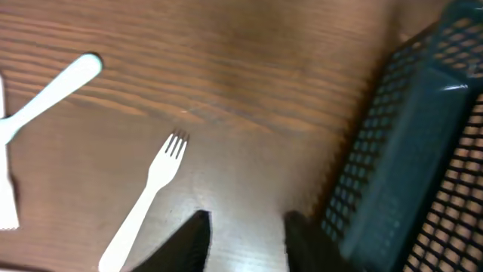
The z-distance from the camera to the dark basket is twenty-seven centimetres.
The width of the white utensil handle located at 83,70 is two centimetres.
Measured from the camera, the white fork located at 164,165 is twenty-five centimetres away.
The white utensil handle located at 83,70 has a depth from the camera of twenty-four centimetres.
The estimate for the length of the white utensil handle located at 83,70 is ten centimetres.
